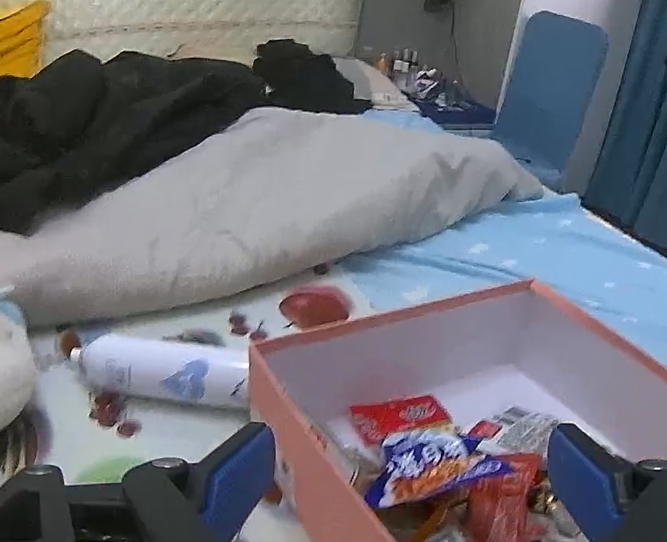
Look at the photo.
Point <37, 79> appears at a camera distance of 34 in.
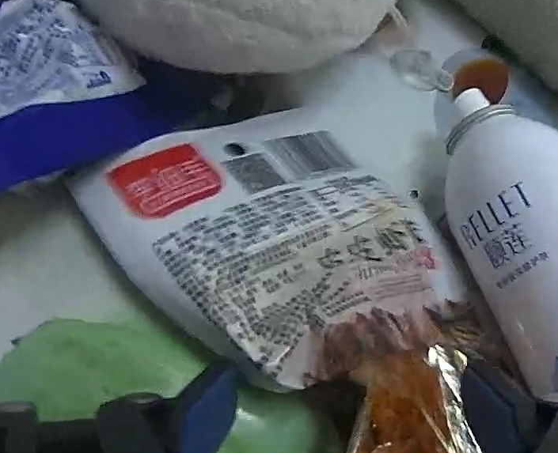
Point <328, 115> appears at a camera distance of 9 in.
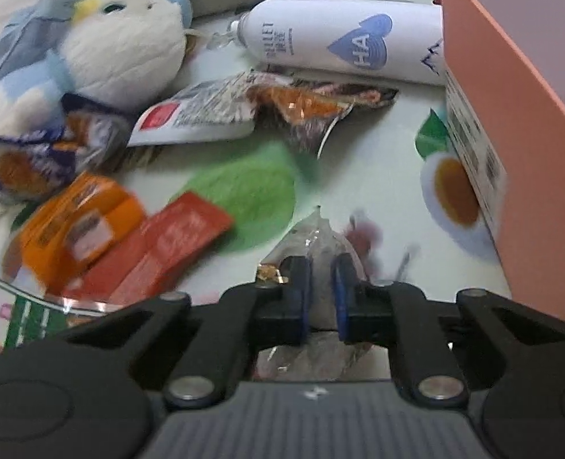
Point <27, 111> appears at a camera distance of 11 in.
